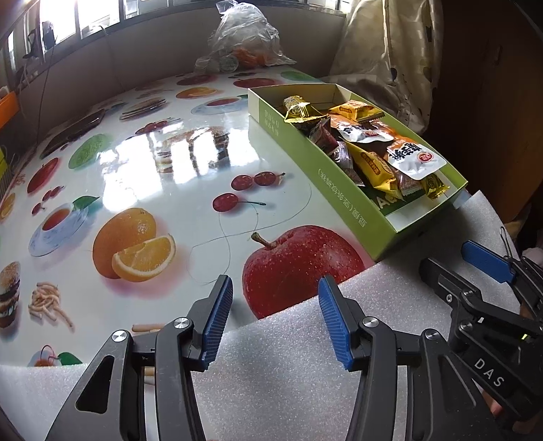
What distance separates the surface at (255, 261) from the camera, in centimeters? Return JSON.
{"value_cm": 14.3}
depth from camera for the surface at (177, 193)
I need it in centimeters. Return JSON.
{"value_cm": 17.8}
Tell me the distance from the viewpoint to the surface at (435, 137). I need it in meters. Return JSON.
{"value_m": 0.586}
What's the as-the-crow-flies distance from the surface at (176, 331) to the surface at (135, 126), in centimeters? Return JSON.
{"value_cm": 32.0}
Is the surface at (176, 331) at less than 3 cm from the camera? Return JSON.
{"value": false}
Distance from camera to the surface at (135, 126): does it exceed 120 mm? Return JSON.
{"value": true}
